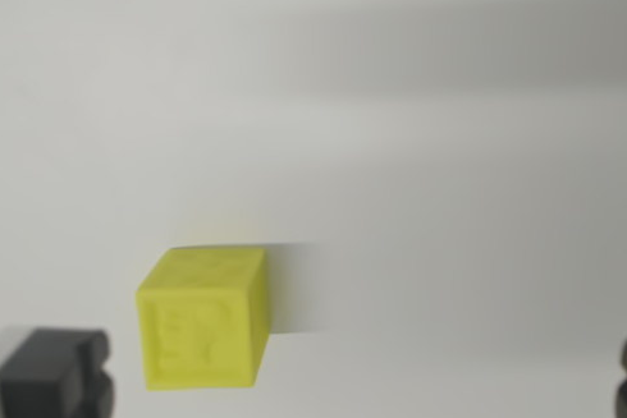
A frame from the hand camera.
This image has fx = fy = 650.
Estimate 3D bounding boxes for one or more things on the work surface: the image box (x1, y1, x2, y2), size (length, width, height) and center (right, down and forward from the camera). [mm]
yellow cube: [137, 247, 270, 390], [58, 58, 50], [-53, 54, 353] mm

